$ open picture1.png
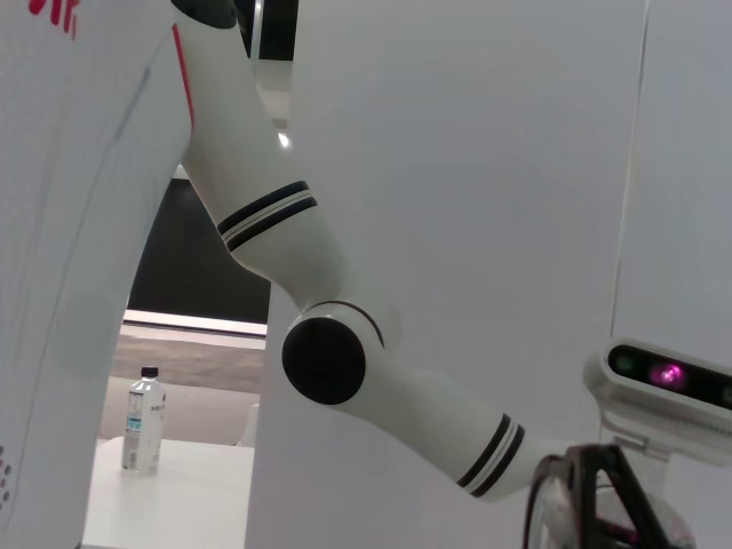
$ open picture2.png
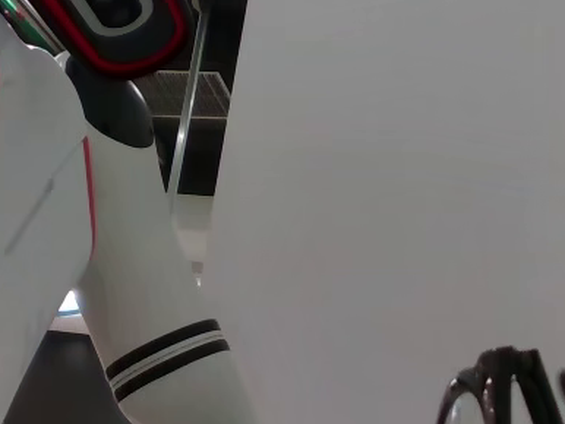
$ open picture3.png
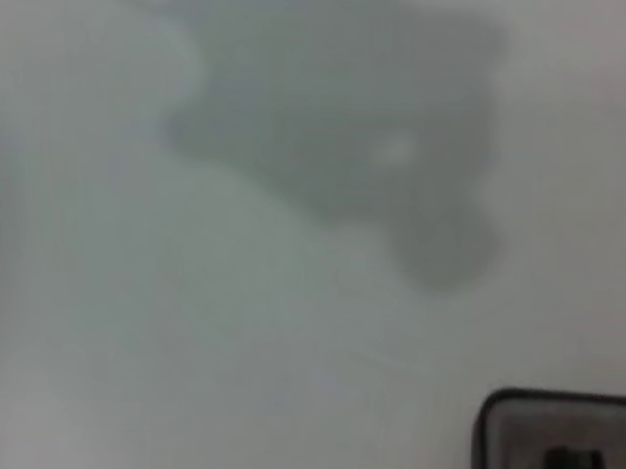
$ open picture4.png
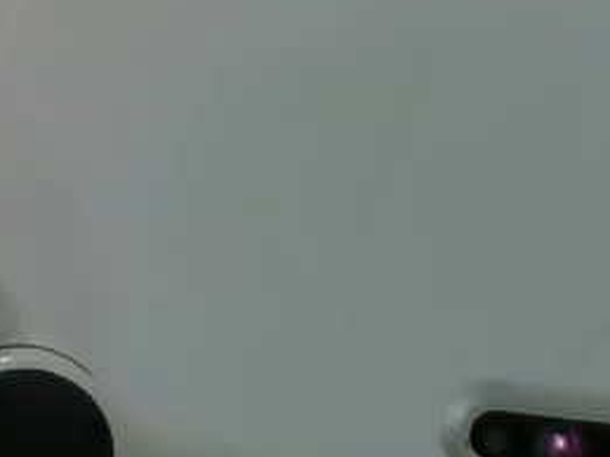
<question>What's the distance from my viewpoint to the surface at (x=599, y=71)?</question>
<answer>roughly 71.7 cm</answer>
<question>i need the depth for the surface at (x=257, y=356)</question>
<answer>roughly 71.8 cm</answer>
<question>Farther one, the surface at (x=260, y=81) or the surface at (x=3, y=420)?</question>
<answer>the surface at (x=260, y=81)</answer>
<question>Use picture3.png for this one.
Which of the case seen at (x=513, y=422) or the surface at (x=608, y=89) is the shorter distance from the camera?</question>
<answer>the case seen at (x=513, y=422)</answer>
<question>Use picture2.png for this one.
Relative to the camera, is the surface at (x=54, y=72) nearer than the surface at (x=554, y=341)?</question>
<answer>yes</answer>
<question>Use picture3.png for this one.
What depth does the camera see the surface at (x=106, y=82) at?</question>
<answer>roughly 32.7 cm</answer>
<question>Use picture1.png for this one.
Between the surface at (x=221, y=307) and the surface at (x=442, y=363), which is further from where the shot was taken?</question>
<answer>the surface at (x=221, y=307)</answer>
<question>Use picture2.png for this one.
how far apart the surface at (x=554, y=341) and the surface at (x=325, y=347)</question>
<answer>roughly 17.9 cm</answer>
